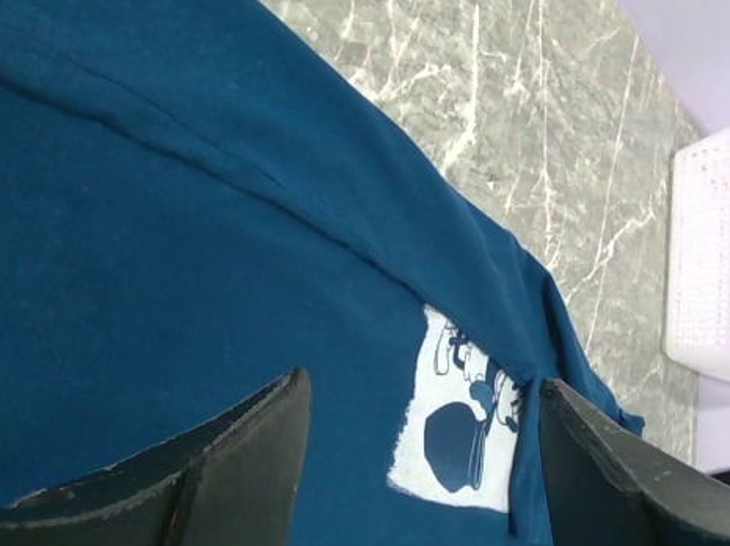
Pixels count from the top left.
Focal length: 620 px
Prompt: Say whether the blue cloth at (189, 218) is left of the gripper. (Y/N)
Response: Y

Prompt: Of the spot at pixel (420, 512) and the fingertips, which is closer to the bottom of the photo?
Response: The spot at pixel (420, 512) is nearer the bottom of the photo than the fingertips.

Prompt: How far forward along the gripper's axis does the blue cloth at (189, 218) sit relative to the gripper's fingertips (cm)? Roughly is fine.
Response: Looks like 11cm.

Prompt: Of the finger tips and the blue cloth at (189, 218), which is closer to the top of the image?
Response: The blue cloth at (189, 218) is closer to the top edge than the finger tips.

